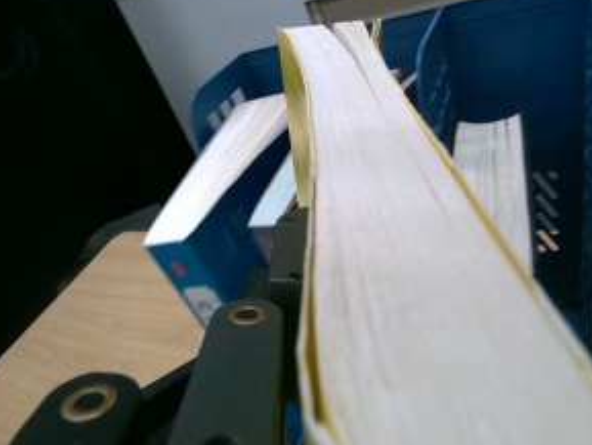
What depth would a depth sensor at the camera report for the blue rack @ [535, 93], in centimeters?
Answer: The blue rack @ [535, 93] has a depth from the camera of 29.2cm.
Answer this for the image: the spot at [101, 353] closer to the camera than the spot at [500, 111]? Yes or no?
Answer: No.
Any idea how far the blue rack @ [535, 93] is from the spot at [101, 353], in centimeters?
Answer: As the crow flies, the blue rack @ [535, 93] to the spot at [101, 353] is 55.2cm.
Give an estimate of the distance between the spot at [91, 156] and the spot at [74, 245]. (Unit: centimeters)
Answer: The Euclidean distance from the spot at [91, 156] to the spot at [74, 245] measures 34.9cm.
please estimate depth for the spot at [21, 85]
(Unit: centimeters)
Answer: The distance between the lens and the spot at [21, 85] is 150.1cm.
Please compare the spot at [37, 136] and the spot at [15, 413] and say which is nearer to the camera.
Answer: Of the spot at [37, 136] and the spot at [15, 413], the camera is closer to the spot at [15, 413].
Along the viewing direction, how far away is the spot at [74, 245], in centimeters?
Answer: The distance from the camera to the spot at [74, 245] comes out to 175.9cm.
